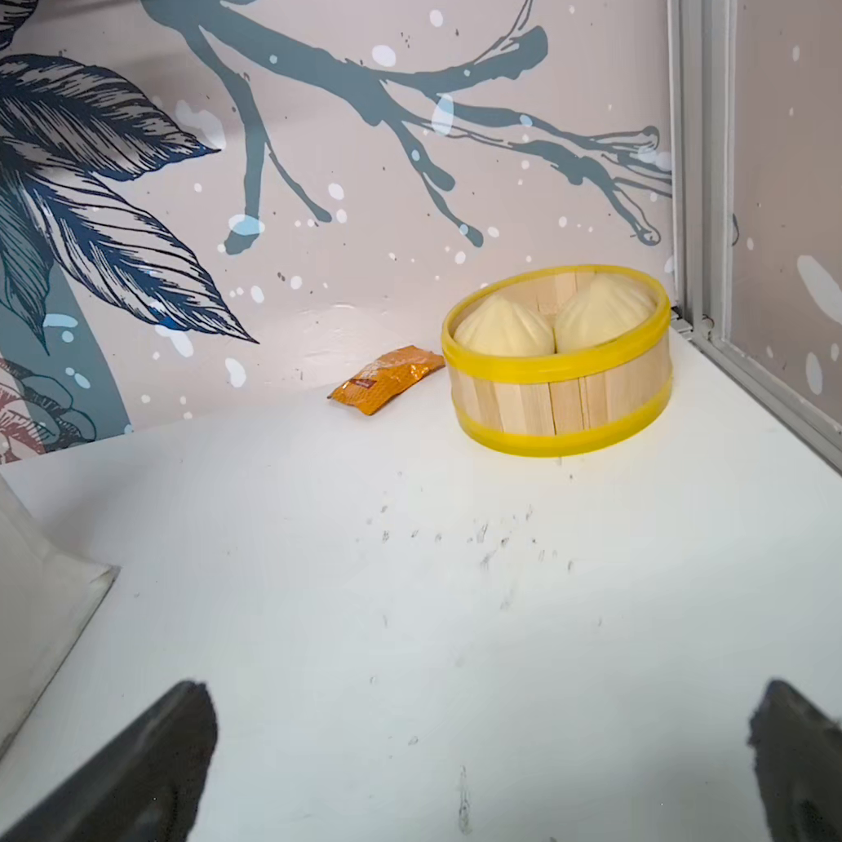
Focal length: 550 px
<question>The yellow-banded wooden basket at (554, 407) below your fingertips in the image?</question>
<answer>No.</answer>
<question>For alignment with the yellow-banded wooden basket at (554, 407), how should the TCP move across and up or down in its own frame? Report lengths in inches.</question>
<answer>Move 1.9in to the right and 2.9in down.</answer>
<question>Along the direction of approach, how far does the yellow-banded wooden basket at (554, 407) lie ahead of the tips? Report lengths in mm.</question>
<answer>245mm more.</answer>
